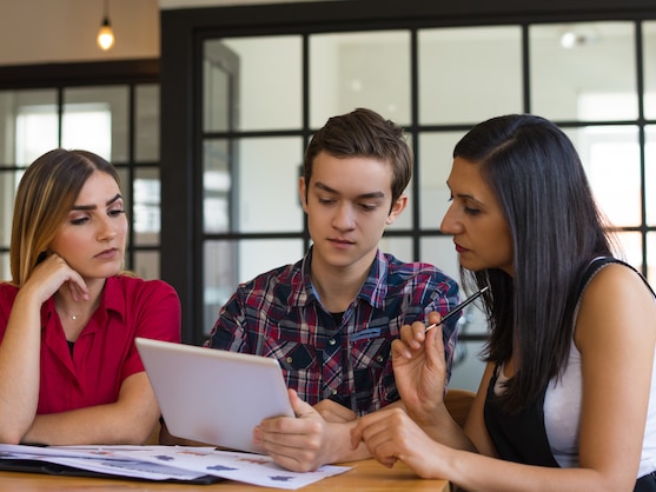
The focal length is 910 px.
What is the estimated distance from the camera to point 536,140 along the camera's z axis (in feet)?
4.95

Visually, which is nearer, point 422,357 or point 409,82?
point 422,357

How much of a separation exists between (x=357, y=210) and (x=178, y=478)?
718mm

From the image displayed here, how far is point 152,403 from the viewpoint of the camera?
181 cm

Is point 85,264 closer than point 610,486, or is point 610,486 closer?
point 610,486

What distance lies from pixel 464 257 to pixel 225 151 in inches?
108

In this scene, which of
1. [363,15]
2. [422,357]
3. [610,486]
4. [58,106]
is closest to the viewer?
[610,486]

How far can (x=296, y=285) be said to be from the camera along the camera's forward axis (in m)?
2.00

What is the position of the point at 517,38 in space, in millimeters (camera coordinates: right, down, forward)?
(834, -914, 4020)

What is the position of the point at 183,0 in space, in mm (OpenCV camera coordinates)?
(-650, -1102, 4108)

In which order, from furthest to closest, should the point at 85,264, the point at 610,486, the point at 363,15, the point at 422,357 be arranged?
1. the point at 363,15
2. the point at 85,264
3. the point at 422,357
4. the point at 610,486

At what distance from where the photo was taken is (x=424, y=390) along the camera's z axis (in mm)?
1602

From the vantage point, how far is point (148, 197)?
474 centimetres

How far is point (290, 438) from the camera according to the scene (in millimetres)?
1354

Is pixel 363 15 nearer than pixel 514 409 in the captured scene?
No

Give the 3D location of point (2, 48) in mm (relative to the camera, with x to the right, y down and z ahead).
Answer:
(-1693, -1028, 4773)

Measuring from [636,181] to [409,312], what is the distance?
241cm

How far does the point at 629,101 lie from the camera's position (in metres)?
3.98

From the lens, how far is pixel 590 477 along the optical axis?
1359 mm

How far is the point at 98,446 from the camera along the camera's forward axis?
1.60 meters

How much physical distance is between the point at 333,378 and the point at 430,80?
2.45 m

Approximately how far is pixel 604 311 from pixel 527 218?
193 millimetres

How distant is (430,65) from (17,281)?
2525 millimetres
